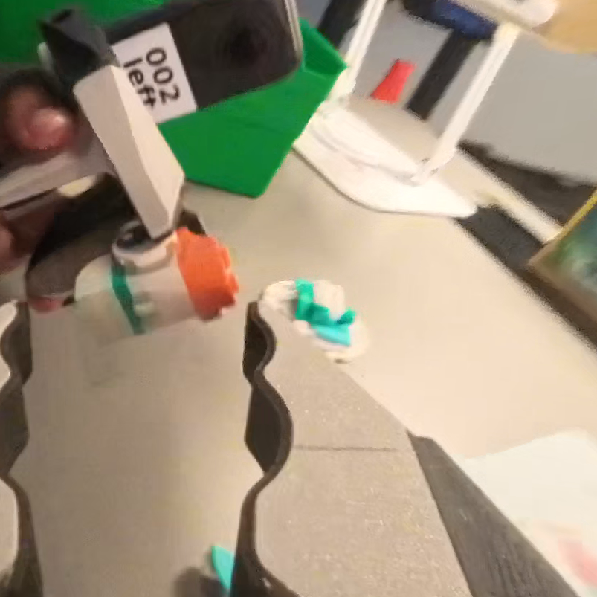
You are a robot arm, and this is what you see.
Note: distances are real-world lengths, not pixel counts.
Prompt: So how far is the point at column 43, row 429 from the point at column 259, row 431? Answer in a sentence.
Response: I get 13.4 centimeters.

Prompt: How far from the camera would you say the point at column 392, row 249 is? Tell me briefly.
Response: 49.1 centimeters from the camera.

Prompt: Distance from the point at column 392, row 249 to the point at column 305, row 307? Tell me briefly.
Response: Straight line: 17.1 centimeters.

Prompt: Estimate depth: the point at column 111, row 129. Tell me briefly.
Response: Maybe 15.3 centimeters.

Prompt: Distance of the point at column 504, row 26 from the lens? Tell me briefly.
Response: Around 53.9 centimeters.

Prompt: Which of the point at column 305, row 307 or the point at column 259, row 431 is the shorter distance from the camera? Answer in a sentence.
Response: The point at column 259, row 431 sits closer.

